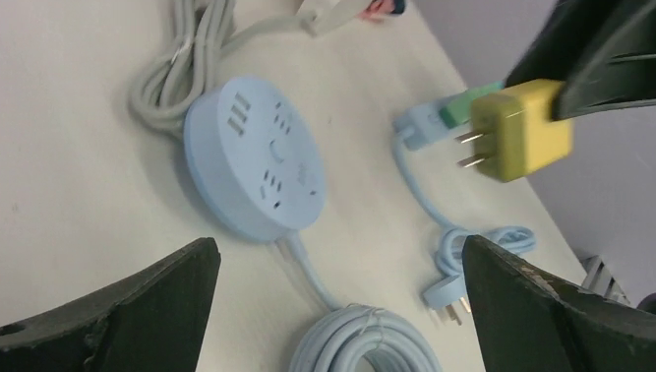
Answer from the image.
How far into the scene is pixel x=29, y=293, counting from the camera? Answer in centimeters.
19.9 centimeters
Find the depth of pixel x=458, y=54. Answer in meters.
0.759 meters
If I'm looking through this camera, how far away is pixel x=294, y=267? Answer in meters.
0.297 meters
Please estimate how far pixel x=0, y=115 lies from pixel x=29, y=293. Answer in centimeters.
9.8 centimeters
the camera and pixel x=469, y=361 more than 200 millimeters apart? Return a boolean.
True
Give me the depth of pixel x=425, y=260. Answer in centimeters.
39.0 centimeters
